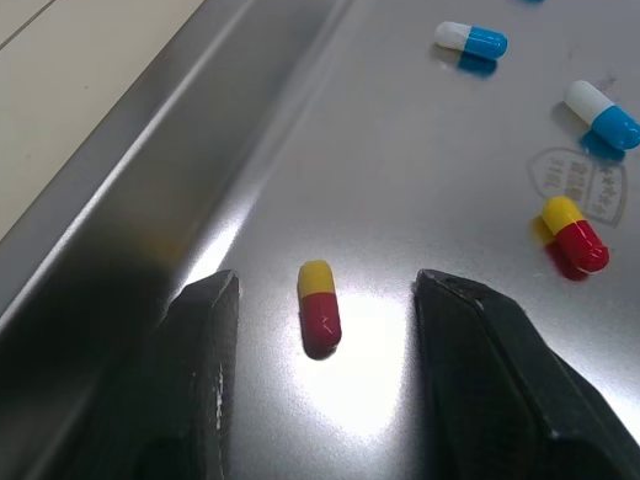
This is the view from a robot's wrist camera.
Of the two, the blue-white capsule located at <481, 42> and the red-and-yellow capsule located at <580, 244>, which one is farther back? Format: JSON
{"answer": "blue-white capsule"}
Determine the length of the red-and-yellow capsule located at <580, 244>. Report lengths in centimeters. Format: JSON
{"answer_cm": 1.9}
